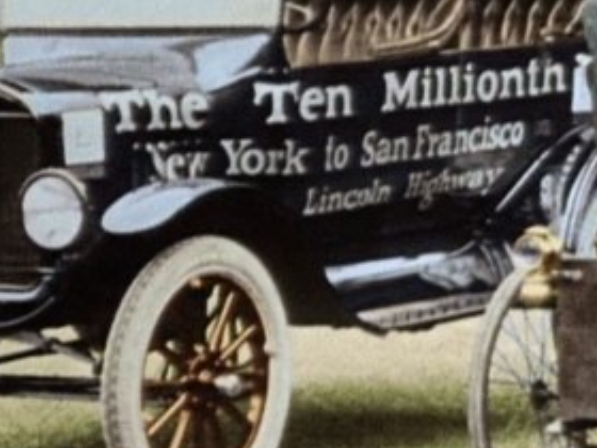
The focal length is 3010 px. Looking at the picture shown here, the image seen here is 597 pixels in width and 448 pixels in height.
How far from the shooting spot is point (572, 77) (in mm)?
10865

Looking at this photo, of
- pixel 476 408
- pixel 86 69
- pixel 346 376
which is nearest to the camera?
pixel 476 408

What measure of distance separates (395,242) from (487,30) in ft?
3.09

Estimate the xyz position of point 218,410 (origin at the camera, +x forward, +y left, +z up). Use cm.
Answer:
(961, 26, -60)

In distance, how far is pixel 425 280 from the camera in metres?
10.1

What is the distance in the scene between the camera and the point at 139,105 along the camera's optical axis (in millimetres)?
8997

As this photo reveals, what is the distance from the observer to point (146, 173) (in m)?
9.01

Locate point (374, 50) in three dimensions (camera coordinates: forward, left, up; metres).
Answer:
(9.88, -0.25, 0.57)

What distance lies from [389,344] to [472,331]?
59 centimetres

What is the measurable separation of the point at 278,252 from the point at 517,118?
1.43m

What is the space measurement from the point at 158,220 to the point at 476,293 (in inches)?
83.1

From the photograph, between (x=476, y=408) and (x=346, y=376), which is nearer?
(x=476, y=408)

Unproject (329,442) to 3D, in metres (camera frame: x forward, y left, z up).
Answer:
(10.27, -0.11, -0.75)

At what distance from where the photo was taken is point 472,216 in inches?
410

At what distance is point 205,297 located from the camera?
29.1 feet

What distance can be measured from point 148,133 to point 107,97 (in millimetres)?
169

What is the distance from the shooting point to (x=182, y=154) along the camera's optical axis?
30.0ft

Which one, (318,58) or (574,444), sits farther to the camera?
(318,58)

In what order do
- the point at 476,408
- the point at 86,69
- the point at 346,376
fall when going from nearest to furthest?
1. the point at 476,408
2. the point at 86,69
3. the point at 346,376

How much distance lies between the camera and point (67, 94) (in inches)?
350

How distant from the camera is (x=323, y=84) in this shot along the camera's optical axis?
9.60 m

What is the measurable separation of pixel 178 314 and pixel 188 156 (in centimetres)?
60

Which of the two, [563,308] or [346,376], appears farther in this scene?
[346,376]
